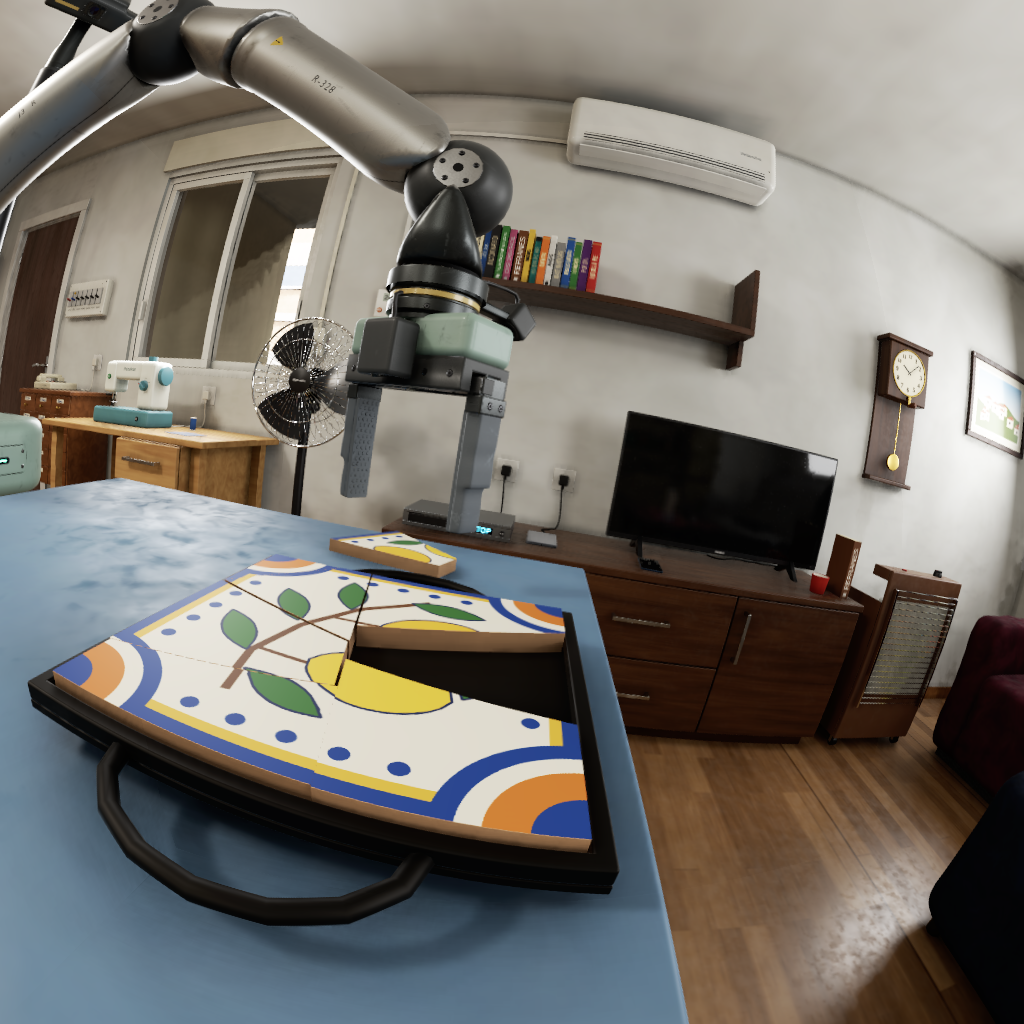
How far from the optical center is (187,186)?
1803 mm

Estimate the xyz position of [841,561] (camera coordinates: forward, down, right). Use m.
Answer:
(1.489, 0.175, 1.166)

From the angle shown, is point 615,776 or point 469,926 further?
point 615,776

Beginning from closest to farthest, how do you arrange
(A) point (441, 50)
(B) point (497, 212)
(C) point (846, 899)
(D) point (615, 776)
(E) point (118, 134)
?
(D) point (615, 776) → (B) point (497, 212) → (C) point (846, 899) → (A) point (441, 50) → (E) point (118, 134)

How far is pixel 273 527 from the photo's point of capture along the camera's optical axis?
14.63 inches

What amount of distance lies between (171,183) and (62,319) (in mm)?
1054

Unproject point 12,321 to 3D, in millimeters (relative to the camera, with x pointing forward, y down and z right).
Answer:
(1990, -1311, -3439)

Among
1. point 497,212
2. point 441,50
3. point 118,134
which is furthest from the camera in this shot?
point 118,134

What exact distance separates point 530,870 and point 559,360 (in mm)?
1857

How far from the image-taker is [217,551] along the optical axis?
0.288m

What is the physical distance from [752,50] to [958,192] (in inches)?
46.74

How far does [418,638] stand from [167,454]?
1665mm

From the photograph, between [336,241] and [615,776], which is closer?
[615,776]

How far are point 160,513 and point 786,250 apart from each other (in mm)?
2249

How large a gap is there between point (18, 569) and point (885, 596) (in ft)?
6.592

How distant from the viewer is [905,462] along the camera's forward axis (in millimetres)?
1742

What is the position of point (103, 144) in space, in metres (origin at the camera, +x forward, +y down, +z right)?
(1.676, -2.230, -2.479)

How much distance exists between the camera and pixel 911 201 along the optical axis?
1.483 m

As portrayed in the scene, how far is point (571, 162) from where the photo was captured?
165.6cm

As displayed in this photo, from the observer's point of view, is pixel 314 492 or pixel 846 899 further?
pixel 314 492

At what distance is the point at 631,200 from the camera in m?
1.692

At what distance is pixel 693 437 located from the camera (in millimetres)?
1636

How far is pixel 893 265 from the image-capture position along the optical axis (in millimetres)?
1619
